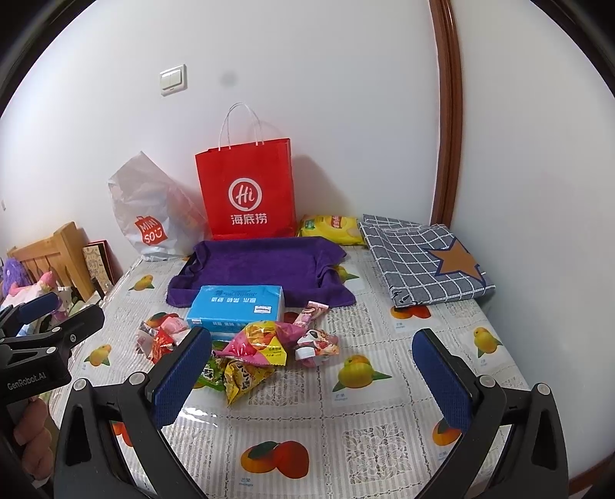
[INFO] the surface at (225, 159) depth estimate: 48.5 cm
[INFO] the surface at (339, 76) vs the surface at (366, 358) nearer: the surface at (366, 358)
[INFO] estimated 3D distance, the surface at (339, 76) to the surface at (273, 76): 17.7 cm
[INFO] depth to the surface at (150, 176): 45.0 cm
